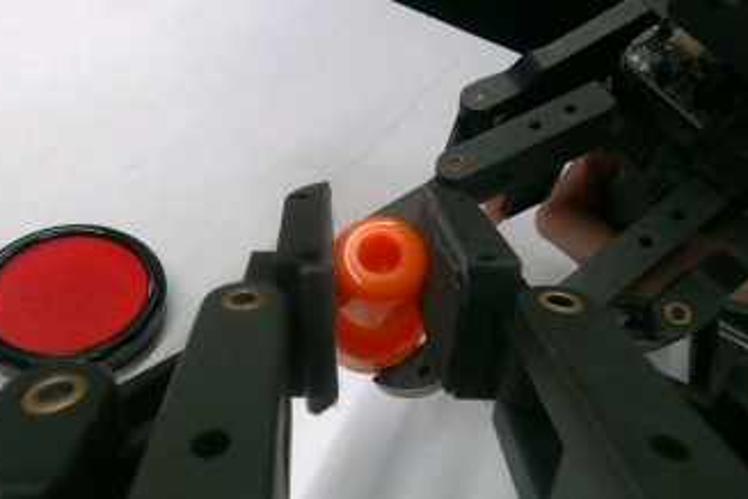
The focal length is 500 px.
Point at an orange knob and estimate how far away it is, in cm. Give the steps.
Position in the image: (378, 248)
Edges: (379, 216), (383, 367)
Apparent size = sqrt((383 - 379)^2 + (367 - 216)^2) = 151 px
Actual size: about 3.4 cm
Depth = focal length * actual size / apparent size = 500 * 3.4 / 151 = 11.3 cm
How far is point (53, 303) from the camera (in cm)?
18.3
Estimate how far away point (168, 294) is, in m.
0.209
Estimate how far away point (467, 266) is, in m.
0.082
